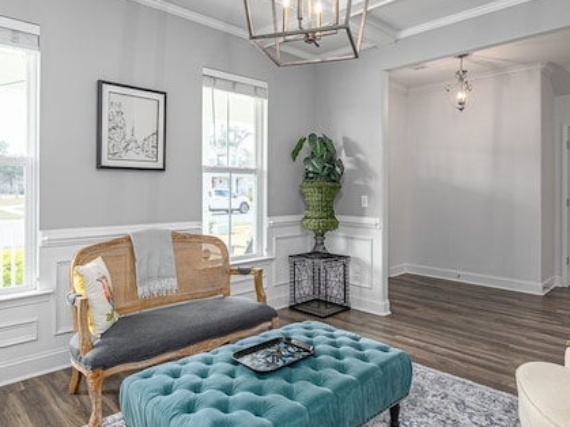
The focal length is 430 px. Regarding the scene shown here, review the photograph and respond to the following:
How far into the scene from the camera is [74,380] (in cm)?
275

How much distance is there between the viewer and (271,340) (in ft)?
7.83

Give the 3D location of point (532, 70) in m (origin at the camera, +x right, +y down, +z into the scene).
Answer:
(3.07, -1.79, 5.24)

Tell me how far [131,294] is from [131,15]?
2190 millimetres

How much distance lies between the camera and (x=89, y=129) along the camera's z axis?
3166 mm

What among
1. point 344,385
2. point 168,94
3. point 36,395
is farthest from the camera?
point 168,94

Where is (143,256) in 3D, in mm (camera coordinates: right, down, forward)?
(-1049, 311, 3189)

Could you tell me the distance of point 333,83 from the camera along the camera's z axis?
15.9 ft

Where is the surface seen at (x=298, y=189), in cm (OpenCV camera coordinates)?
(15, -28, 488)

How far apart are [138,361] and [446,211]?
16.5 ft

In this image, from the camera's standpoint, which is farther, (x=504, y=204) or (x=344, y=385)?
(x=504, y=204)

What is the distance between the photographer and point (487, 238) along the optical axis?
5.89 meters

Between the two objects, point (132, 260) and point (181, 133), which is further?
point (181, 133)

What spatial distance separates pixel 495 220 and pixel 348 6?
5026 millimetres

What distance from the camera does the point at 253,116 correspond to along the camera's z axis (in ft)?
14.6

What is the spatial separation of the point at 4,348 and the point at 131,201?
1.29m

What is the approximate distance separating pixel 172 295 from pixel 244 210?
4.43ft

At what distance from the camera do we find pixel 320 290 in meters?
5.00

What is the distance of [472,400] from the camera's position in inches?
106

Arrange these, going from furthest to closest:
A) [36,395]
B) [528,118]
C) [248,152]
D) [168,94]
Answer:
[528,118]
[248,152]
[168,94]
[36,395]

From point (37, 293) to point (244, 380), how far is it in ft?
6.07

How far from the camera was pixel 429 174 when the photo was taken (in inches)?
254

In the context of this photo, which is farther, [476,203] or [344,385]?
[476,203]
